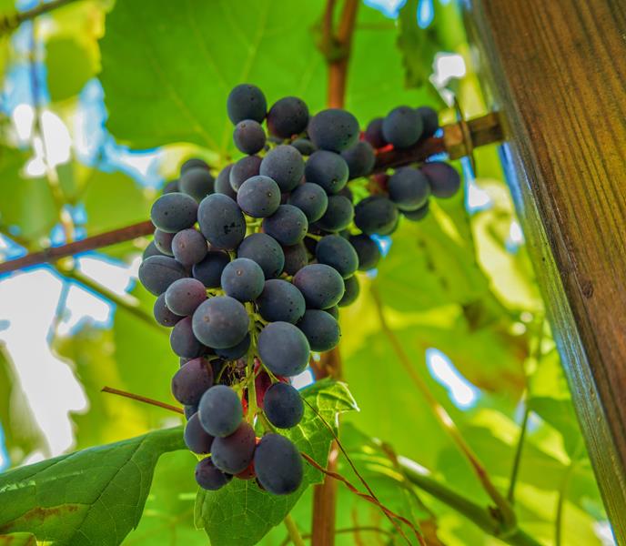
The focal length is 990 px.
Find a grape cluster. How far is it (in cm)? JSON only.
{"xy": [274, 267], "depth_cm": 29.3}
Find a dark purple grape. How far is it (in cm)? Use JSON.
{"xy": [277, 464], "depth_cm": 26.9}
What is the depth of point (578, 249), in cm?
27.2
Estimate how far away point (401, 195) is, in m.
0.354
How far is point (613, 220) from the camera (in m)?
0.272
